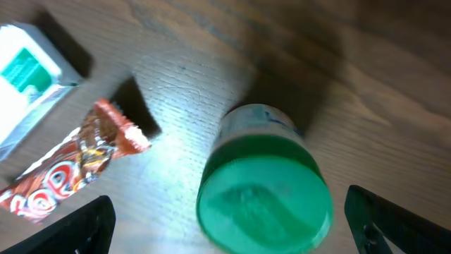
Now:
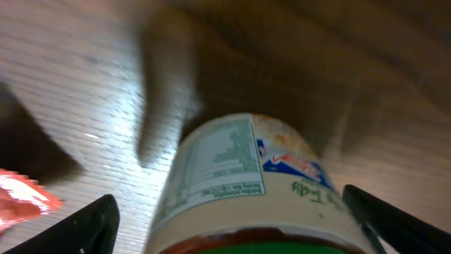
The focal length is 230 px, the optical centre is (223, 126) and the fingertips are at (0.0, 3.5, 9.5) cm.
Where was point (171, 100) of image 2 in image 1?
[226, 96]
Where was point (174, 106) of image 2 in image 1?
[227, 99]
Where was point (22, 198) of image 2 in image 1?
[130, 140]
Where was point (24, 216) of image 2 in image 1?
[129, 152]
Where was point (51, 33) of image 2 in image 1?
[165, 53]
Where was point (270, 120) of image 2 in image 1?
[273, 107]
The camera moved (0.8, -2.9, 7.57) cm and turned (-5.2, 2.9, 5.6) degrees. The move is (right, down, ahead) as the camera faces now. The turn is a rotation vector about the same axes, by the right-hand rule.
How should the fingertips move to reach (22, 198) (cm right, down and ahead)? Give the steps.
In image 1: (130, 140)
Lens distortion: small
Corrected for the turn = (130, 140) rotated by (5.2, -2.9, -5.6) degrees = (117, 129)
Shift in x = 117 - 22 = 95 px
Pixels from centre = 117 - 223 = -106 px
Depth = (focal length * move right - pixels from centre * move ahead) / shift = (230 * 0.8 - (-106) * 7.57) / 95 = (184 - (-802.42)) / 95 = 986.42 / 95 = 10.4 cm
Right of the camera = (x - centre x) * depth / focal length = (22 - 223) * 10.4 / 230 = -9.1 cm
Down from the camera = (y - centre y) * depth / focal length = (198 - 126) * 10.4 / 230 = 3.3 cm
From the fingertips = (right, down, depth) - fingertips = (-9.1, 3.3, 10.4) - (0.0, 3.5, 9.5) = (-9.1, -0.2, 0.9) cm
Would the fingertips close on that exact spot? no
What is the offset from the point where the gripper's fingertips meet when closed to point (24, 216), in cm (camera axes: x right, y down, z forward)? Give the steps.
In image 1: (129, 152)
Lens distortion: small
Corrected for the turn = (129, 152) rotated by (5.2, -2.9, -5.6) degrees = (118, 141)
Shift in x = 118 - 24 = 94 px
Pixels from centre = 118 - 223 = -105 px
Depth = (focal length * move right - pixels from centre * move ahead) / shift = (230 * 0.8 - (-105) * 7.57) / 94 = (184 - (-794.85)) / 94 = 978.85 / 94 = 10.4 cm
Right of the camera ≈ -9.1 cm
Down from the camera ≈ 4.2 cm
From the fingertips = (right, down, depth) - fingertips = (-9.1, 4.2, 10.4) - (0.0, 3.5, 9.5) = (-9.1, 0.7, 0.9) cm
Would the fingertips close on that exact spot? no
